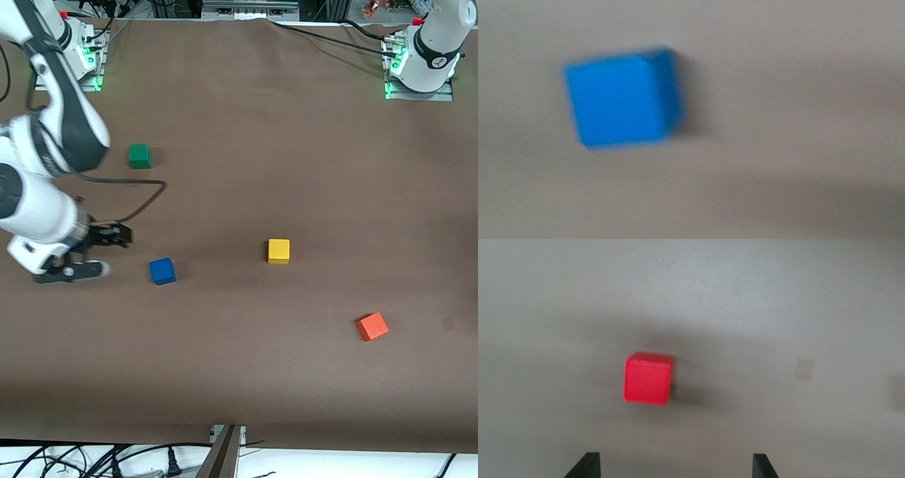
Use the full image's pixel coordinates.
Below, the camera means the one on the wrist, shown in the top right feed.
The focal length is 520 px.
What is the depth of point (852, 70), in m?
0.320
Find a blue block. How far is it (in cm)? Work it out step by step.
Position in the image: (626, 99)
Edges: (572, 109), (682, 91)
Size in the image = sqrt((682 - 572)**2 + (109 - 91)**2) = 111 px
Real size ~ 6.6 cm
Distance = focal length * real size / size in the image = 520 * 6.6 / 111 = 30.9 cm
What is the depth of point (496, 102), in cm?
34.6
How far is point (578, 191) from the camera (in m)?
0.354
